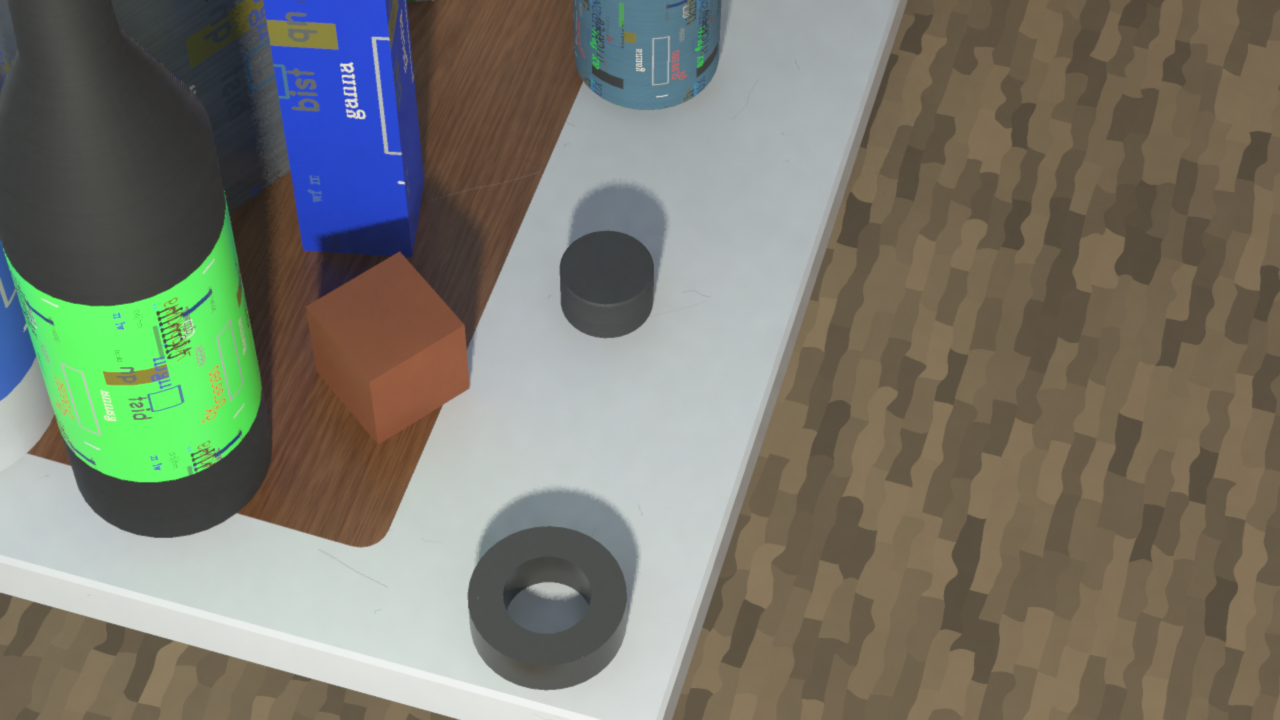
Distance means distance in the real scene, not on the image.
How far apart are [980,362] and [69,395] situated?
3.633 feet

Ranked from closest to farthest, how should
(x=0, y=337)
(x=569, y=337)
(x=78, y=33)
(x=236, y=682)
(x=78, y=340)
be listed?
1. (x=78, y=33)
2. (x=78, y=340)
3. (x=0, y=337)
4. (x=569, y=337)
5. (x=236, y=682)

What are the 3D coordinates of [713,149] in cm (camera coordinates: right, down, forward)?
(3.0, -8.7, 113.7)

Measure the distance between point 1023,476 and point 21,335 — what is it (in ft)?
3.422

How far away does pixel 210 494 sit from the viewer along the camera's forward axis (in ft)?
3.331

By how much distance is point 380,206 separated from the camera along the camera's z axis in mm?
1077

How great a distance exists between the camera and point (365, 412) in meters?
1.045

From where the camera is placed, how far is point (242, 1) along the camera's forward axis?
3.388ft

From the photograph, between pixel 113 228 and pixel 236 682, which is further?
pixel 236 682

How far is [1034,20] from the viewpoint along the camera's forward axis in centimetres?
215.9

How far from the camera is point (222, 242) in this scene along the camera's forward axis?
0.927 metres

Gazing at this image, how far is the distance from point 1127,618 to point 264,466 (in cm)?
95.4

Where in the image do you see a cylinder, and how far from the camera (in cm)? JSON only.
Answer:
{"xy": [606, 284], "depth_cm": 107.0}

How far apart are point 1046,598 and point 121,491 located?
0.986 metres

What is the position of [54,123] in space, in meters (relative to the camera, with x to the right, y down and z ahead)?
(-0.182, -0.074, 0.854)

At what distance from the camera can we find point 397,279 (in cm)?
104.5

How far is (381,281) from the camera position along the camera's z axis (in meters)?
1.044

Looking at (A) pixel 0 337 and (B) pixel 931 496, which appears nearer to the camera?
(A) pixel 0 337
